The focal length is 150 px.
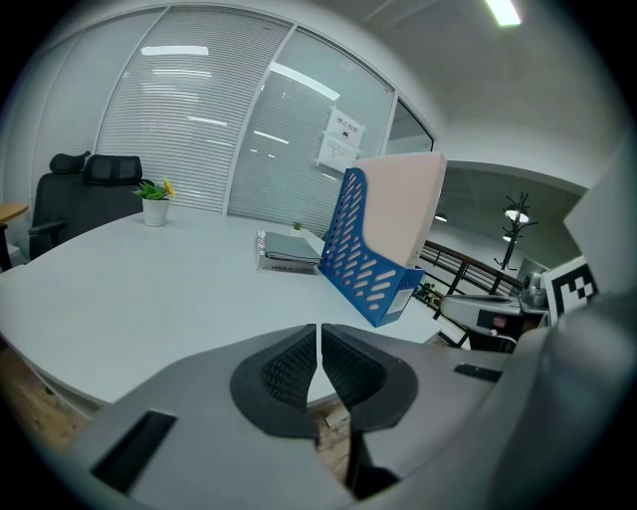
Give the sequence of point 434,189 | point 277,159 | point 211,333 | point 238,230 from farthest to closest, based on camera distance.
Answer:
1. point 277,159
2. point 238,230
3. point 434,189
4. point 211,333

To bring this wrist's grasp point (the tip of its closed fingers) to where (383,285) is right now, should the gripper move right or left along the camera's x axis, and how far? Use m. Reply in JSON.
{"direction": "right", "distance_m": 0.110}

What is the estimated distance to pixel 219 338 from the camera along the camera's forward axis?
156 mm

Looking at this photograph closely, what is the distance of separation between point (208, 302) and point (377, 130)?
1591 mm

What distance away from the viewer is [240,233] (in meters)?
0.57

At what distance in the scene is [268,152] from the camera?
81.4 centimetres

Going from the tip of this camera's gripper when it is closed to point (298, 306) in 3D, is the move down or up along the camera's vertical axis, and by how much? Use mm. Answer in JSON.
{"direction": "down", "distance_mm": 44}

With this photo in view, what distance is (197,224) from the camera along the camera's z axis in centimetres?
51.0

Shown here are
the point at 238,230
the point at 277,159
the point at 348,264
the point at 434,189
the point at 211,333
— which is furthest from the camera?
the point at 277,159

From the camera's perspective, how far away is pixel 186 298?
0.19m

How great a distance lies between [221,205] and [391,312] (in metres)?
1.00

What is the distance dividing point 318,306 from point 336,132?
118.5 centimetres

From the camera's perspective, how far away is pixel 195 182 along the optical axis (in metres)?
0.69

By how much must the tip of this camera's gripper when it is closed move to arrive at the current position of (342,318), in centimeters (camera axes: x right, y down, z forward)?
(3.9, 6.7, 15.3)

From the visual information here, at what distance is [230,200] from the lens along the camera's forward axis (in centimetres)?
82.8

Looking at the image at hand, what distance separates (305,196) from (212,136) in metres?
0.71

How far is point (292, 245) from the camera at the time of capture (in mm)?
434

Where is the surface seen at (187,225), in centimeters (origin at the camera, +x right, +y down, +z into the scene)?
(-49.9, -10.7, 46.8)

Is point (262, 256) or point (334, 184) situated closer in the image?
point (262, 256)

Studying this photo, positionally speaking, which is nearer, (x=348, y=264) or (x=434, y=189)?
(x=434, y=189)

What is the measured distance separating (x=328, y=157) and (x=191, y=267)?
1.07 m

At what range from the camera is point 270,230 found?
74.3 centimetres

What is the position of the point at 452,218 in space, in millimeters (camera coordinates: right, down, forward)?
(3527, -909, 3100)

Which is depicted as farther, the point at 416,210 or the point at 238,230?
the point at 238,230

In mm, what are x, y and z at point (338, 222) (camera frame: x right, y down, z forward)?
(57, -82, 392)

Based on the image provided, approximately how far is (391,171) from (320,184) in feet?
2.85

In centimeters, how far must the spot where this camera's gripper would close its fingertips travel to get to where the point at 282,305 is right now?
16.6
